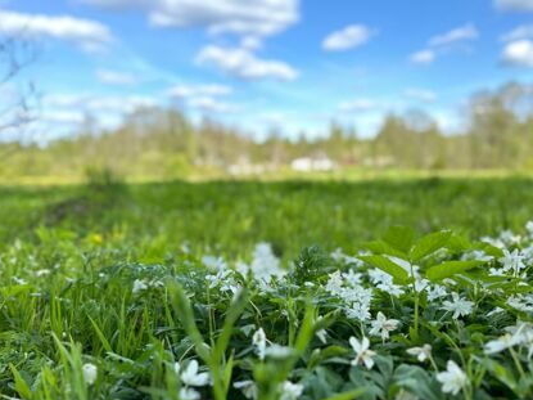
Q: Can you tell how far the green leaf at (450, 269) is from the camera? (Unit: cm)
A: Maybe 68.9 centimeters.
